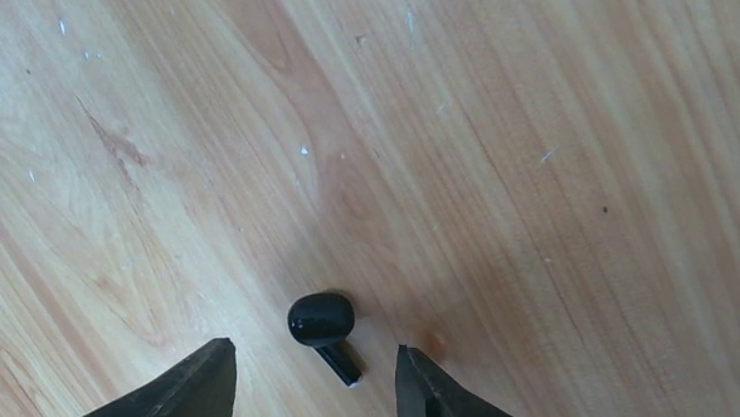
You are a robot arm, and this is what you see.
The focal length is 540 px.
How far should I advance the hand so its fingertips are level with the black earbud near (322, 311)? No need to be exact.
I'd say 1 centimeter.
